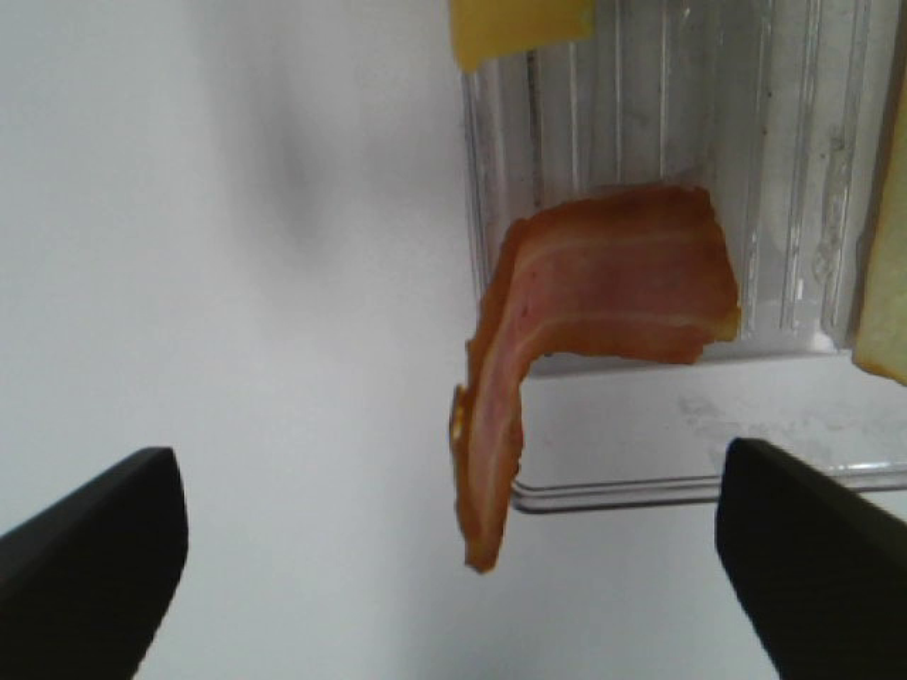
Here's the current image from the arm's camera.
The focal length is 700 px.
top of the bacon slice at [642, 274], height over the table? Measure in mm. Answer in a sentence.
The top of the bacon slice at [642, 274] is 92 millimetres above the table.
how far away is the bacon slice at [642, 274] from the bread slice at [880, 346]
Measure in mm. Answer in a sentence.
The actual distance between the bread slice at [880, 346] and the bacon slice at [642, 274] is close to 64 millimetres.
